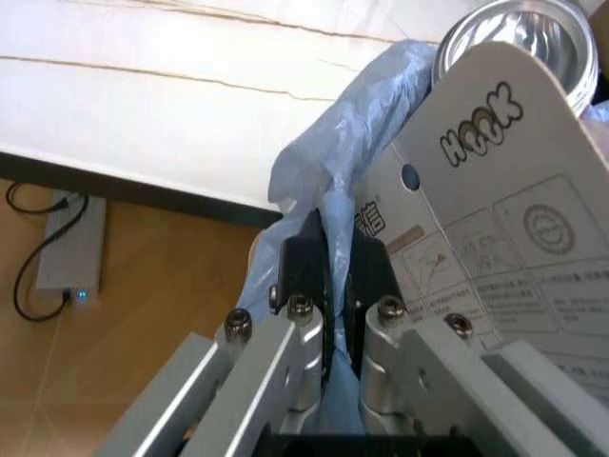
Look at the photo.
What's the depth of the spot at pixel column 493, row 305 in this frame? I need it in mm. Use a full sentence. The camera is separated from the spot at pixel column 493, row 305 by 109mm.
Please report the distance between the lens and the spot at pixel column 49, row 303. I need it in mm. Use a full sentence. From where the picture was taken, the spot at pixel column 49, row 303 is about 819mm away.
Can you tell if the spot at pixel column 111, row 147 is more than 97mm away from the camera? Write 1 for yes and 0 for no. 1
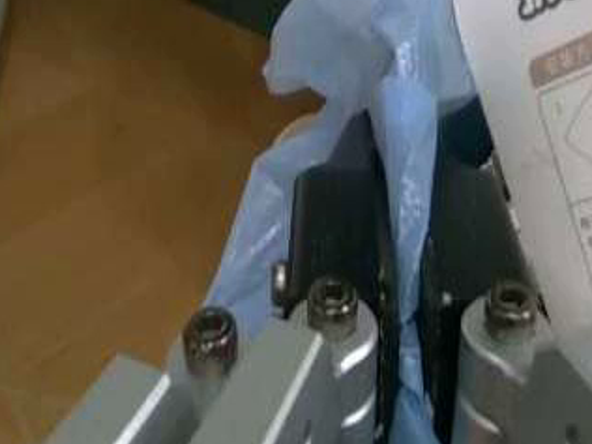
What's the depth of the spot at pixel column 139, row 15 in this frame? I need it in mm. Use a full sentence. The camera is separated from the spot at pixel column 139, row 15 by 1117mm.
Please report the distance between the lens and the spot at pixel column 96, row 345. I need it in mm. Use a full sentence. From where the picture was taken, the spot at pixel column 96, row 345 is about 926mm away.
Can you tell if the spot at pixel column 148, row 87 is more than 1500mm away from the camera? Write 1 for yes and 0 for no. 0
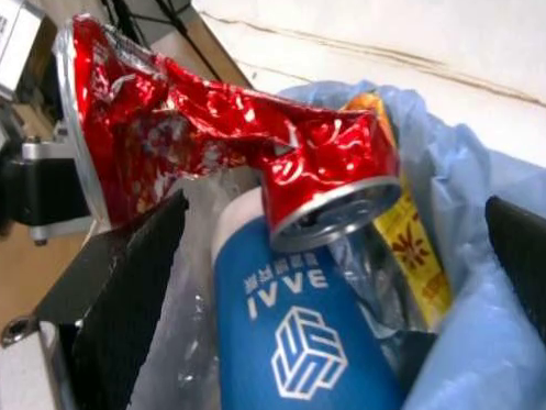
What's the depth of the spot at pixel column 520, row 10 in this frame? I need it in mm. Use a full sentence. The camera is separated from the spot at pixel column 520, row 10 by 402mm.
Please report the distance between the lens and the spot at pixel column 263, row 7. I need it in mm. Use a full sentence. From where the picture was taken, the spot at pixel column 263, row 7 is about 635mm away.
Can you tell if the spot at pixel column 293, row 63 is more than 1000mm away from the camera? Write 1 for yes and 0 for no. 0
